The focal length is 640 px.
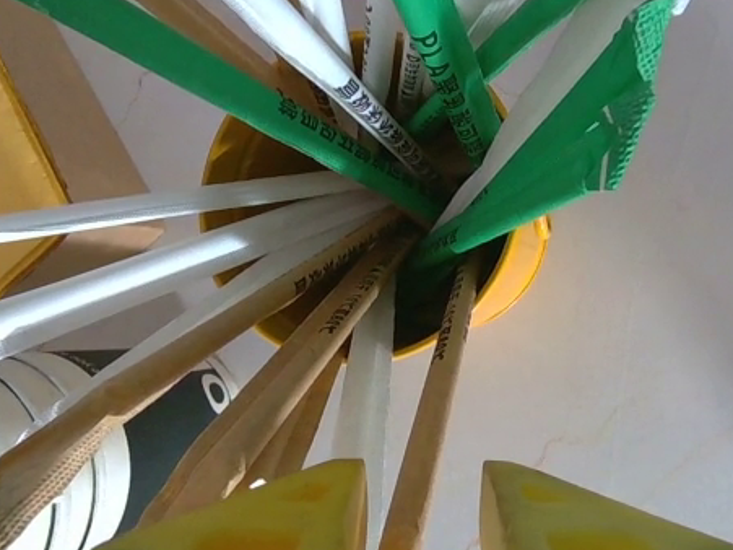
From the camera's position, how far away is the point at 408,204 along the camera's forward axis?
20.0cm

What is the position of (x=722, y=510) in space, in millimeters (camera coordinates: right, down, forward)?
(141, 93, 244)

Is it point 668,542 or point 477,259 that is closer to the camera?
point 668,542

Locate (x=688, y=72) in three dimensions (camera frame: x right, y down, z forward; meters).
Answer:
(0.131, -0.083, 0.248)

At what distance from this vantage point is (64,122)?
1.015 feet

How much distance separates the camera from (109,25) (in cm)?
13.1

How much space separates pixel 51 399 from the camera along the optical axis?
0.683 ft

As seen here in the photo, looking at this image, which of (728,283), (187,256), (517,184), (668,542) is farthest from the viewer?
(728,283)

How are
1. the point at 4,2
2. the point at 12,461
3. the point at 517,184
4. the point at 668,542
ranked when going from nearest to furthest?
the point at 668,542 < the point at 12,461 < the point at 517,184 < the point at 4,2

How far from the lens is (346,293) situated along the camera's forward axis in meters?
0.159

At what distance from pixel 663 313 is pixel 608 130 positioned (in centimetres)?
18.6

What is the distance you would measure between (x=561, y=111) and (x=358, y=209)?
0.099 metres

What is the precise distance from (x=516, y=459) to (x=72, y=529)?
0.556 ft

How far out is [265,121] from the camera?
16.2cm

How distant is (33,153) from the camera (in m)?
0.288

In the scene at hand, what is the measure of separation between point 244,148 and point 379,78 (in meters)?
0.054

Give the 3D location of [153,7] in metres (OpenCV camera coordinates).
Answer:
(-0.049, -0.062, 0.150)

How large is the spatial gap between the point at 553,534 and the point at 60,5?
0.125 m

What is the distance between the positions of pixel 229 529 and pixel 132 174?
0.292 meters

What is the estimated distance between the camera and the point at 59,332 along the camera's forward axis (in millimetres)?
157

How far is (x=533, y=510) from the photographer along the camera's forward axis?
0.243 ft

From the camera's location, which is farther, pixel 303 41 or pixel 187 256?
pixel 187 256

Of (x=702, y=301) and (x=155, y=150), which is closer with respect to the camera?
(x=702, y=301)
